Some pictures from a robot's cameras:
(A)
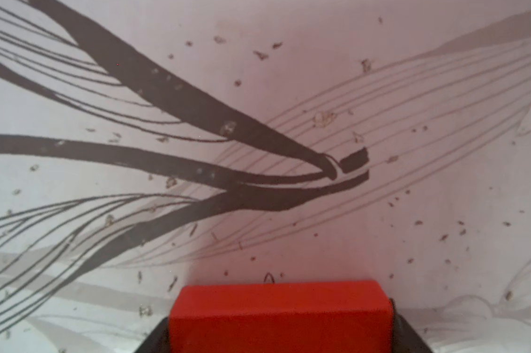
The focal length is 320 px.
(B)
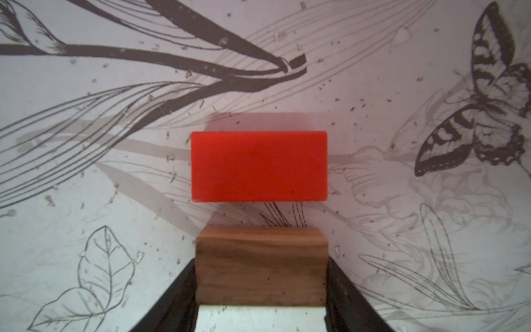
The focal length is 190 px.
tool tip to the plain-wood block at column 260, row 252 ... 19 mm
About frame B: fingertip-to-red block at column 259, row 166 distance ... 51 mm
